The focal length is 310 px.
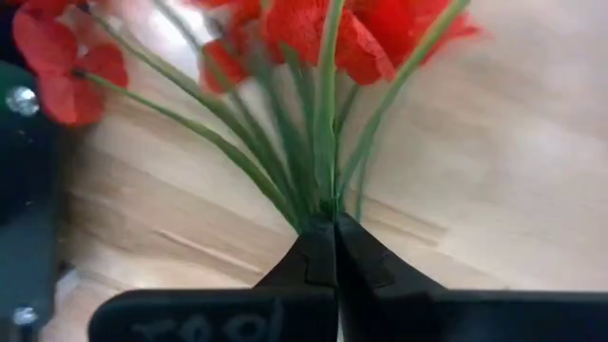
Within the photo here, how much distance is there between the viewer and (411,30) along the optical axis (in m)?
0.101

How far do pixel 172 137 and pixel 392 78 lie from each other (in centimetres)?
9.1

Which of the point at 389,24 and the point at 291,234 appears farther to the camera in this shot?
the point at 291,234

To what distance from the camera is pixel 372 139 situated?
118 mm

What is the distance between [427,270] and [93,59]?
6.37 inches

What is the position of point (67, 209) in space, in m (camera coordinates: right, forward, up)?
(-0.118, 0.151, -0.018)

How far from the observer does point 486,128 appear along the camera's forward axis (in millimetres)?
111

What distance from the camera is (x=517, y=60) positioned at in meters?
0.102

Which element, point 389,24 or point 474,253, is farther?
point 474,253

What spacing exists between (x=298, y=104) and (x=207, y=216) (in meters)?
0.068

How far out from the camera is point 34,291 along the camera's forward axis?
13.5cm

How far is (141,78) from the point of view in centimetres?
12.1

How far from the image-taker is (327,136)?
11.9 cm

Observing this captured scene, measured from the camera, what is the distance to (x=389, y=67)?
0.346 ft

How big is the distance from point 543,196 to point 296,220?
0.323 feet

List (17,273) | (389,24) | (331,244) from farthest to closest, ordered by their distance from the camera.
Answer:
(17,273), (389,24), (331,244)

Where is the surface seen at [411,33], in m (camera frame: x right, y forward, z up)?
(0.035, 0.102, 0.047)

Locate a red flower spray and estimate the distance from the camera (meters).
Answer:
(323, 38), 0.104 meters
